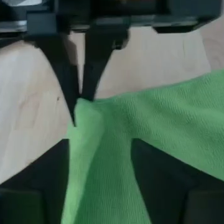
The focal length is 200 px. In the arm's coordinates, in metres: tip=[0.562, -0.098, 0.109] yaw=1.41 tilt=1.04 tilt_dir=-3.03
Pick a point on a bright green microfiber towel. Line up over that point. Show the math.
Bright green microfiber towel: pixel (175, 137)
Going straight down, the gripper lands at: (141, 194)
Offset right in the image ≈ 0.042 m
Offset up in the image ≈ 0.049 m
Image right, in the arm's axes = (cos(yaw), sin(yaw)) = (cos(1.41), sin(1.41)) = (0.160, 0.987)
Image up, in the arm's axes = (-sin(yaw), cos(yaw)) = (-0.987, 0.160)
Move = offset right × image right + offset up × image up = 0.042 × (0.160, 0.987) + 0.049 × (-0.987, 0.160) = (-0.042, 0.049) m
Goal = tip + move = (0.562, -0.098) + (-0.042, 0.049) = (0.520, -0.049) m
Distance to move = √((-0.042)² + 0.049²) = 0.065 m
Lined up before the move (within 0.02 m)? 0.065 ≥ 0.02, so no
